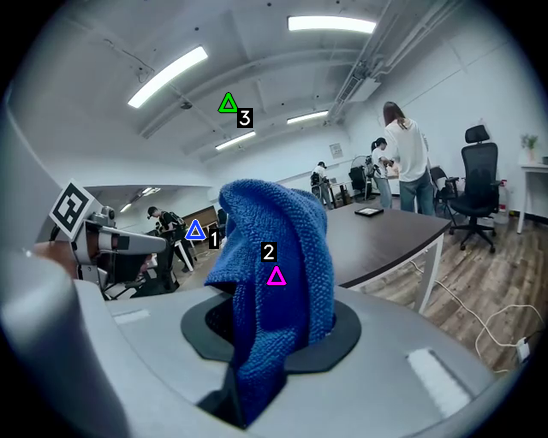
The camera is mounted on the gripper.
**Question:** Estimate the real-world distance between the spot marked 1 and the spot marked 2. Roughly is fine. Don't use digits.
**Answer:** Nineteen feet

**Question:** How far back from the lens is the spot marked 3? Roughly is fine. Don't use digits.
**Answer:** Eight feet

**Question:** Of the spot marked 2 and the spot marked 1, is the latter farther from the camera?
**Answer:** Yes

